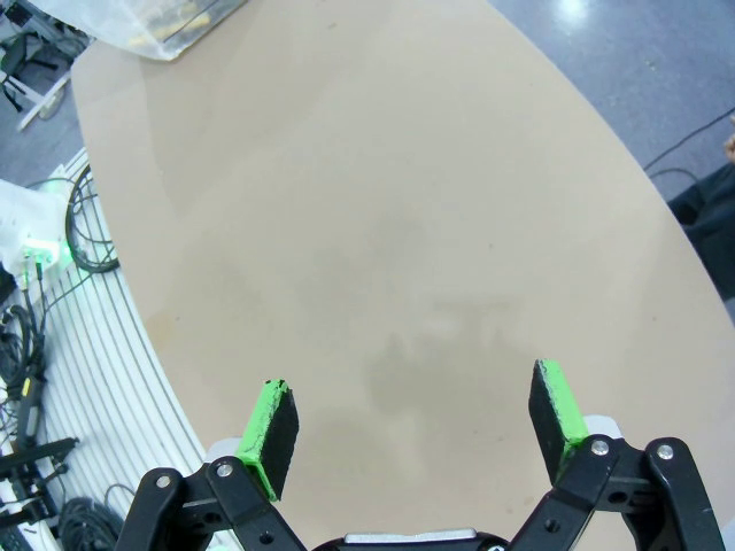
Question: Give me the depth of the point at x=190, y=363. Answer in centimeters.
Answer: approximately 43.2 cm

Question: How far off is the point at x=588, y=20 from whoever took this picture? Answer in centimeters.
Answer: approximately 129.9 cm

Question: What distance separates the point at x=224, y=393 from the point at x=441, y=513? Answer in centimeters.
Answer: approximately 26.1 cm

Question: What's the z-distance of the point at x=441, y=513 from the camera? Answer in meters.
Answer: approximately 0.374 m

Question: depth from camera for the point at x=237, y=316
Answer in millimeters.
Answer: approximately 439 mm

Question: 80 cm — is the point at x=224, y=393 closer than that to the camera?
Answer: yep

